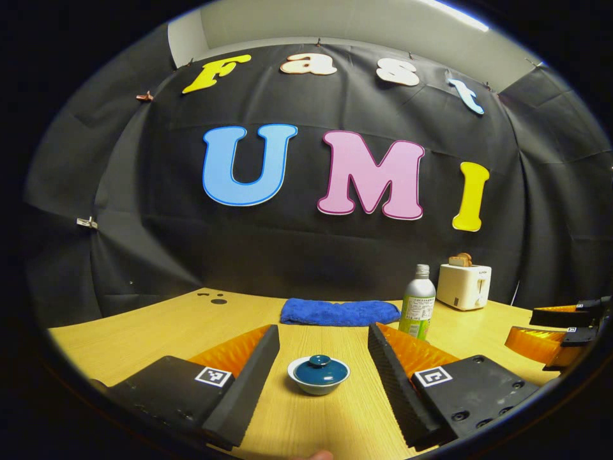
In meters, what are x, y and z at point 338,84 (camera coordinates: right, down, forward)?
(0.111, -0.681, 0.619)

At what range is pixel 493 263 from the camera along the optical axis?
60.9cm

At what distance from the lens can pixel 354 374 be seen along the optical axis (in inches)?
9.91

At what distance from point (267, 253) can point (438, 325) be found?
23.41 inches

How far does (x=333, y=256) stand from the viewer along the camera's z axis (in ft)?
2.20

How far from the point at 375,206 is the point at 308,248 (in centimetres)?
27.9

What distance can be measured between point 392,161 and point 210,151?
64.8 centimetres

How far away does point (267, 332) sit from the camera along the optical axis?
12.7cm

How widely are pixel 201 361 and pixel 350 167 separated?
0.68 m

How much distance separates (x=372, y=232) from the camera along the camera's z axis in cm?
65.9

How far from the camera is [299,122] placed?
0.63 metres

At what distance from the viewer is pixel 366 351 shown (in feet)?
1.10

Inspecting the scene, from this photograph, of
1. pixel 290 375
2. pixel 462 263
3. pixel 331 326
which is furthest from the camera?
pixel 462 263

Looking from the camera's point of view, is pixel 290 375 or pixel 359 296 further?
pixel 359 296

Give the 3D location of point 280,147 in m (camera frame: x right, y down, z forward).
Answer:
(-0.092, -0.317, 0.632)

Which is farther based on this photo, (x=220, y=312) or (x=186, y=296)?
(x=186, y=296)

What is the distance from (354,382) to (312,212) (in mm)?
548

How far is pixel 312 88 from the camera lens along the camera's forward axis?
0.62m

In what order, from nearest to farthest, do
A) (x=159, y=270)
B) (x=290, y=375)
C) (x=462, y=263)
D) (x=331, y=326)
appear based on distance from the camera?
(x=290, y=375)
(x=331, y=326)
(x=462, y=263)
(x=159, y=270)

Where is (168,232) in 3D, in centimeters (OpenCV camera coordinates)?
(-53.2, 1.0, 64.7)

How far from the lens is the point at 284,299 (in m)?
0.71

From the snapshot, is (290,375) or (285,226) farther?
(285,226)

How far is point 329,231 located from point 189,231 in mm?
507
